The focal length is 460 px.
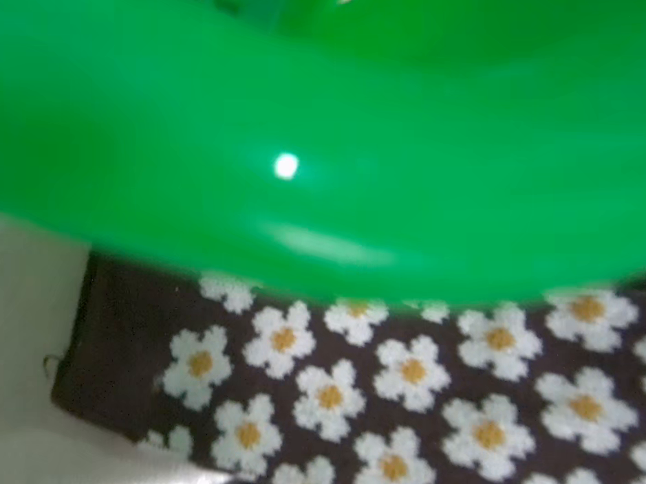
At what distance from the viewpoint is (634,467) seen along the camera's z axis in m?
0.156

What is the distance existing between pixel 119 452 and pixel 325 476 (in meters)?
0.058

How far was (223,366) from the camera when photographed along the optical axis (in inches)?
4.78

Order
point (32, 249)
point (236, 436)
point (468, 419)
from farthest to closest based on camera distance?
point (468, 419)
point (236, 436)
point (32, 249)

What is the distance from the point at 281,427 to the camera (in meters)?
0.128

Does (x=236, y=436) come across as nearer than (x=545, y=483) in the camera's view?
Yes

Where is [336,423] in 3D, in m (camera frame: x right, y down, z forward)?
(0.002, 0.048, 0.135)

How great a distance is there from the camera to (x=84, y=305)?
0.104 m

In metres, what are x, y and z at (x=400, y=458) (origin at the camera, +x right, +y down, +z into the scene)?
(0.020, 0.058, 0.142)

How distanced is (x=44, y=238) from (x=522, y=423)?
0.462 ft

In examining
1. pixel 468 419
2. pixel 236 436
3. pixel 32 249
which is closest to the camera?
pixel 32 249

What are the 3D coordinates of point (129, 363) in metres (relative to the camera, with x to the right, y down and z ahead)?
(-0.049, 0.029, 0.109)

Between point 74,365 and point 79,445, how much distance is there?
0.065 ft

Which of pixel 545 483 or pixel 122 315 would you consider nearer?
pixel 122 315

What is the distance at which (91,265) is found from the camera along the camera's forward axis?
10.5cm

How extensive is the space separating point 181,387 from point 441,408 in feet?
0.249

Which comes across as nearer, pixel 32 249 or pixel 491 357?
pixel 32 249

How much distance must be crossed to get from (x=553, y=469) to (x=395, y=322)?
2.28 inches

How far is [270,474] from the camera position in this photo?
0.413ft

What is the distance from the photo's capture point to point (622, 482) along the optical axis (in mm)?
156

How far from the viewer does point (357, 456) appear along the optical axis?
137 mm

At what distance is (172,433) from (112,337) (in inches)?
1.15

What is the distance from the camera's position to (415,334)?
147 millimetres
